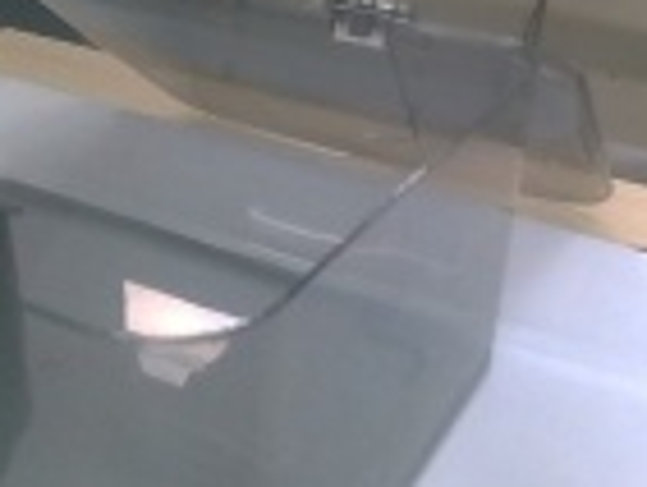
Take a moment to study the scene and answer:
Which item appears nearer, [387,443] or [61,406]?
[61,406]

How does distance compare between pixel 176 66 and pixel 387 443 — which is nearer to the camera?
pixel 387 443

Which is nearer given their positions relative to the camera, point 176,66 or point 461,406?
point 461,406

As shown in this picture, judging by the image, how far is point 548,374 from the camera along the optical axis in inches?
12.02

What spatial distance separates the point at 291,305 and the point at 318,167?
0.18m

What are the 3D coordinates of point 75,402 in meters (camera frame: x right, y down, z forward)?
(-0.040, 0.026, 0.170)

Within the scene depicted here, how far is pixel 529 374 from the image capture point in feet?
1.00

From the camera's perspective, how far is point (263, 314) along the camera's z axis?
15.9cm

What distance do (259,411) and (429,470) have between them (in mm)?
113

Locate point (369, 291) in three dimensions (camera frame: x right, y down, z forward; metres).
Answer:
(0.009, 0.009, 0.195)

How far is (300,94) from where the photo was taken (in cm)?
32.7

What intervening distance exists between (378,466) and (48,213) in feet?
0.65

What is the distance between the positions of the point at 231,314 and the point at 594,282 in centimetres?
12.8

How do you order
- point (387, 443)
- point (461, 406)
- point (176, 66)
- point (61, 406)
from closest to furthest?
1. point (61, 406)
2. point (387, 443)
3. point (461, 406)
4. point (176, 66)

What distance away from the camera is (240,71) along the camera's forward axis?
0.34 m

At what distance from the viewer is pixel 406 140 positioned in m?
0.32

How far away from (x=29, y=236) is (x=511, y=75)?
18.7cm

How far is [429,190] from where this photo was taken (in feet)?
0.68

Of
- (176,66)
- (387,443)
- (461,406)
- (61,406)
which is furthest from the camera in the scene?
(176,66)

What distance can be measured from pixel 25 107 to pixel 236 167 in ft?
0.30

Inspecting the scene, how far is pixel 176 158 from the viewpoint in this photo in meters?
0.37

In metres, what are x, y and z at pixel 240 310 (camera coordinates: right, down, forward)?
(-0.026, 0.021, 0.336)

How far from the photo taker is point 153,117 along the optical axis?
0.36m
